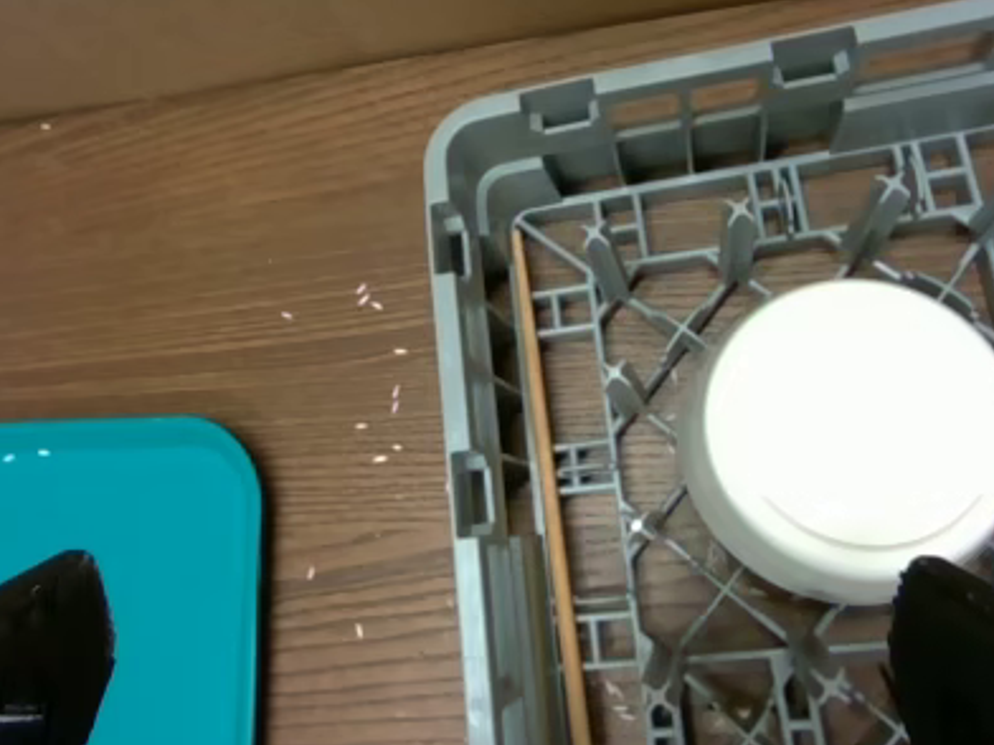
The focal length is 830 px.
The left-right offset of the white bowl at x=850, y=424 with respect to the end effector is 11.3 centimeters to the right.
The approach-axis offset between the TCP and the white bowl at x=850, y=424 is 15.3 centimeters.
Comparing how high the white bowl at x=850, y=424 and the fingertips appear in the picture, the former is higher.
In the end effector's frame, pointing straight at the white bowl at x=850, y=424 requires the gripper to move down.
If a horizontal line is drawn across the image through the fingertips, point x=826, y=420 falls above it.
